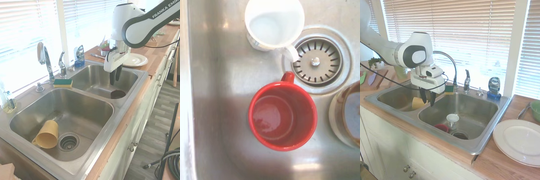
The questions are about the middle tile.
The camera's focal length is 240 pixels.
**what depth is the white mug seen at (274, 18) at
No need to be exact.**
41 centimetres

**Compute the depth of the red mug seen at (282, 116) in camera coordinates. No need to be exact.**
42 centimetres

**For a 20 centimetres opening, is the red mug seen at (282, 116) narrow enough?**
yes

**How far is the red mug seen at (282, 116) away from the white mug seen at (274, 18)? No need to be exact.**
17 centimetres

